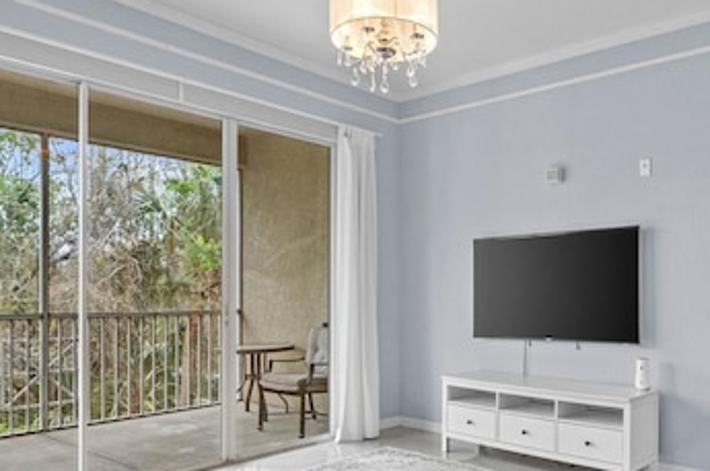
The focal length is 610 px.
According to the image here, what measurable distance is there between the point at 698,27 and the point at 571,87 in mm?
877

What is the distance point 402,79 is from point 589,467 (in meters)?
3.26

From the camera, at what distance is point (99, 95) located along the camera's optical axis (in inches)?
154

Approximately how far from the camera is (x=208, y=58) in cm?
425

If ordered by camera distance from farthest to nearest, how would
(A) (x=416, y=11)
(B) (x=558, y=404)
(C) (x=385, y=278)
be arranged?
(C) (x=385, y=278)
(B) (x=558, y=404)
(A) (x=416, y=11)

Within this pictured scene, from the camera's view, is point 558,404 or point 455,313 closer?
point 558,404

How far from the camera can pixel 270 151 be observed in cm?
487

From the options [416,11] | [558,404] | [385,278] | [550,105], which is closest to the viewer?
[416,11]

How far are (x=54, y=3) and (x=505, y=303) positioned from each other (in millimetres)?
3173

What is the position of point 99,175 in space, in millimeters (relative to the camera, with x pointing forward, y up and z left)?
(4036, 324, 1474)

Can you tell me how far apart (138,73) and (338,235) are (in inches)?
67.6

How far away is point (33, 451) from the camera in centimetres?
443

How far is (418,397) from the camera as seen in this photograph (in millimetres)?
5043

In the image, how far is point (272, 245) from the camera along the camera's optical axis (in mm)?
4937

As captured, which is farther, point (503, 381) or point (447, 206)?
point (447, 206)

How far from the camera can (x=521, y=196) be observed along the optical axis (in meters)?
4.46

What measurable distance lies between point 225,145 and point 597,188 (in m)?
2.51

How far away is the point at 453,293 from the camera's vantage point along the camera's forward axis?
4855mm

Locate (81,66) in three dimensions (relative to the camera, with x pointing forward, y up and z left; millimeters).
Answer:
(3727, 872, 1420)

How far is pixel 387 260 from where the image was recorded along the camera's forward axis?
17.3 feet

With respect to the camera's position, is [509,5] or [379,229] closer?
[509,5]

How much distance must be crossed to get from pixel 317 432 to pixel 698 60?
374 cm

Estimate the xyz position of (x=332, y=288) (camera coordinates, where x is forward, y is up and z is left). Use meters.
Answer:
(4.92, -0.44, 0.15)
